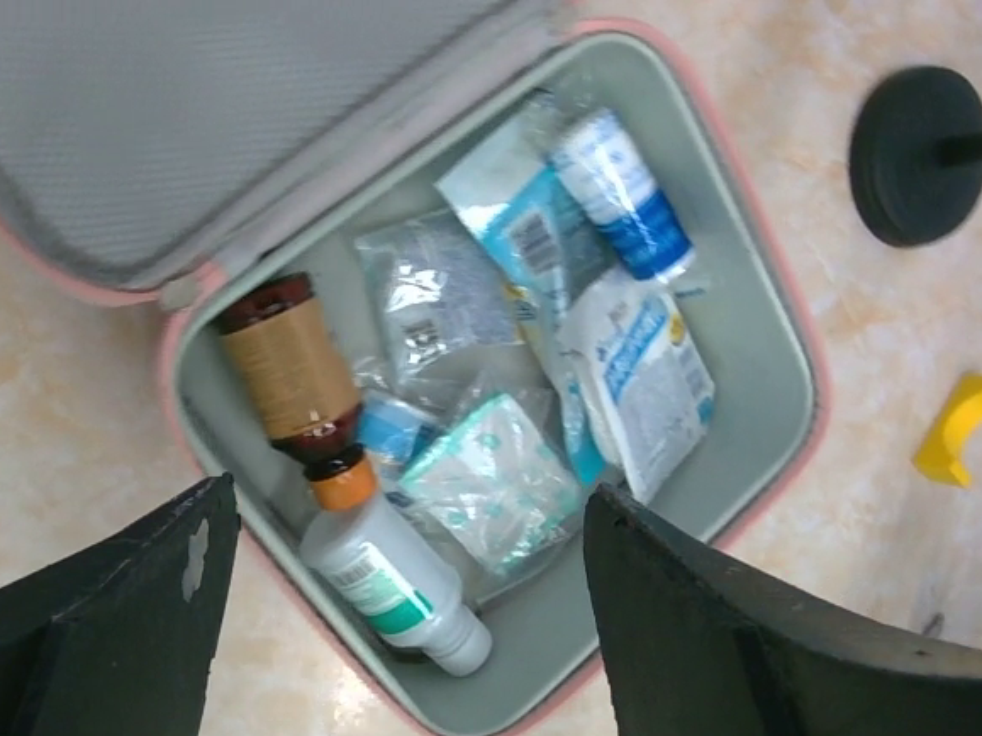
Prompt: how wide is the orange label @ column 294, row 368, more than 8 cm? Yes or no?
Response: No

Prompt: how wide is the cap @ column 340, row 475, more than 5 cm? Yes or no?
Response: No

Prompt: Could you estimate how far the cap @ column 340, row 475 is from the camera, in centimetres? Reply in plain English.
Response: The cap @ column 340, row 475 sits about 31.0 cm away.

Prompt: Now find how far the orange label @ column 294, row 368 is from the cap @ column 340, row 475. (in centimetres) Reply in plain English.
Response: About 5.1 cm, straight-line.

